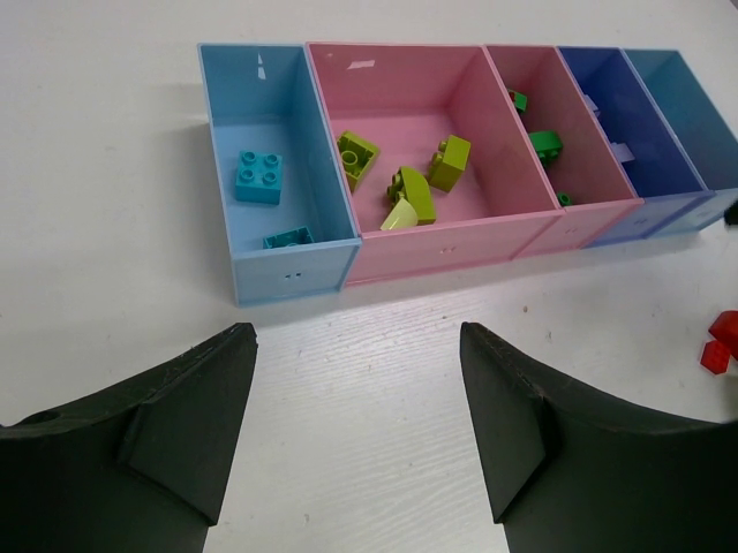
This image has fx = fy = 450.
Prompt: Does the small red lego at (x=716, y=356) appear on the left or right relative to the tool tip?
Response: Right.

Prompt: How far ahead of the fingertips, along the gripper's axis, is the small red lego at (x=716, y=356) (centimeters)?
Response: 10.6 cm.

